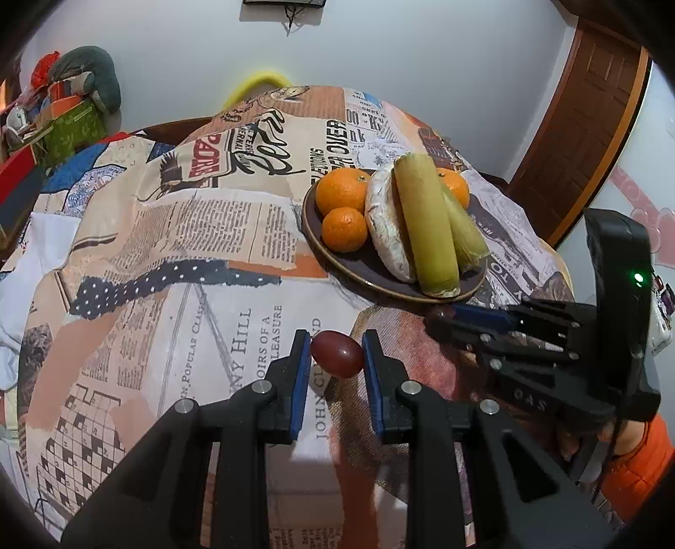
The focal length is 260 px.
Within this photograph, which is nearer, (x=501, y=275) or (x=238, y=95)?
(x=501, y=275)

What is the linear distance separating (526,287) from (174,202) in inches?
15.38

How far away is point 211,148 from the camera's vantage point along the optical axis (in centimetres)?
30.3

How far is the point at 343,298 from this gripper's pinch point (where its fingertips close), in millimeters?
61

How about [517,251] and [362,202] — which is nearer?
[362,202]

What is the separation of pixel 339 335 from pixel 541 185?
2346 mm

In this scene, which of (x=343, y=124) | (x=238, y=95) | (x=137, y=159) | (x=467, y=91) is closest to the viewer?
(x=343, y=124)

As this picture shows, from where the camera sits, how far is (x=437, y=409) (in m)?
0.066

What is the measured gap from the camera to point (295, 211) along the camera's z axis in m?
0.238

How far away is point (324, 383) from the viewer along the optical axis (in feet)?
0.465

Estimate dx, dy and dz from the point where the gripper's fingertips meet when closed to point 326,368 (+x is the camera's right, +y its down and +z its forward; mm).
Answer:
(-5, 10, -16)

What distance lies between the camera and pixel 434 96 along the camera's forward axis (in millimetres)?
1308

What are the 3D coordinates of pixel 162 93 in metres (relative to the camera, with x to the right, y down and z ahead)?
(-0.950, -0.965, 0.898)

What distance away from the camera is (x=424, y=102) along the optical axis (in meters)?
1.346

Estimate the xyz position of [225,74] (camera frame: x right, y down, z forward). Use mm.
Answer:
(-590, -1031, 960)

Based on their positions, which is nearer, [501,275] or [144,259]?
[144,259]

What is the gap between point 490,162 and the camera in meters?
1.840

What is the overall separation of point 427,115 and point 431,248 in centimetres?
169.8

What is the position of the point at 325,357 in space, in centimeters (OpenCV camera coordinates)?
(-0.6, 3.8, 11.3)

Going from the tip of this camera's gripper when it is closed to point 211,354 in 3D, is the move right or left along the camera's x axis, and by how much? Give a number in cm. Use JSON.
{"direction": "left", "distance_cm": 7.5}

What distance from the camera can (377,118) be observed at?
1.759 feet

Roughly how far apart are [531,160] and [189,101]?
2541 mm

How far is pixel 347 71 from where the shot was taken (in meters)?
1.119

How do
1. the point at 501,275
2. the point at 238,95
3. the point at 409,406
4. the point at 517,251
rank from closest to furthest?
the point at 409,406 → the point at 501,275 → the point at 517,251 → the point at 238,95

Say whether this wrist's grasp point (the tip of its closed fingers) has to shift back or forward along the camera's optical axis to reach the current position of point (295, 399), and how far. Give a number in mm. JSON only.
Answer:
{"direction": "back", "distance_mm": 54}

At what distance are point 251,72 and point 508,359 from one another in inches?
59.43

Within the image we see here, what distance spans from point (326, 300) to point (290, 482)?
0.407 ft
